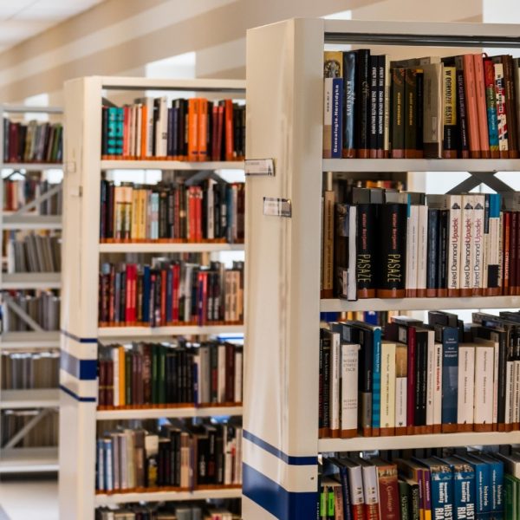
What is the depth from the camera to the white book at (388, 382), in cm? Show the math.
Opposite edges: (388, 341), (387, 434)
True size across the view ≈ 25.5 cm
Size in pixels = √((388 − 387)² + (434 − 341)²) = 93 px
Focal length ≈ 1090 px
Depth = focal length × true size / size in pixels = 1090 × 25.5 / 93 = 298.9 cm
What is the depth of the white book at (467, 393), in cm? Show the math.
Opposite edges: (467, 344), (464, 431)
True size across the view ≈ 24.3 cm
Size in pixels = √((467 − 464)² + (431 − 344)²) = 87 px
Depth = focal length × true size / size in pixels = 1090 × 24.3 / 87 = 304.4 cm
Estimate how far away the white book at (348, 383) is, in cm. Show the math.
Opposite edges: (350, 343), (348, 437)
True size across the view ≈ 25.2 cm
Size in pixels = √((350 − 348)² + (437 − 343)²) = 94 px
Depth = focal length × true size / size in pixels = 1090 × 25.2 / 94 = 292.2 cm
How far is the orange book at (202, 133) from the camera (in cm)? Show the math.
Opposite edges: (203, 98), (202, 161)
True size across the view ≈ 28.3 cm
Size in pixels = √((203 − 202)² + (161 − 98)²) = 63 px
Depth = focal length × true size / size in pixels = 1090 × 28.3 / 63 = 489.6 cm
